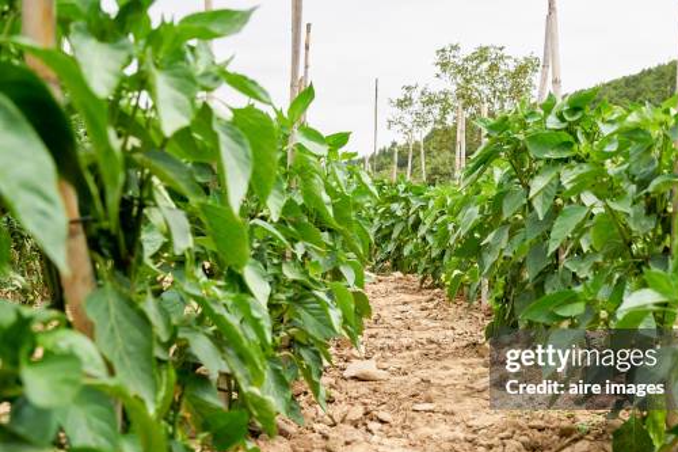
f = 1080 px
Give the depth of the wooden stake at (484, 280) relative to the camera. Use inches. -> 170.6 inches.
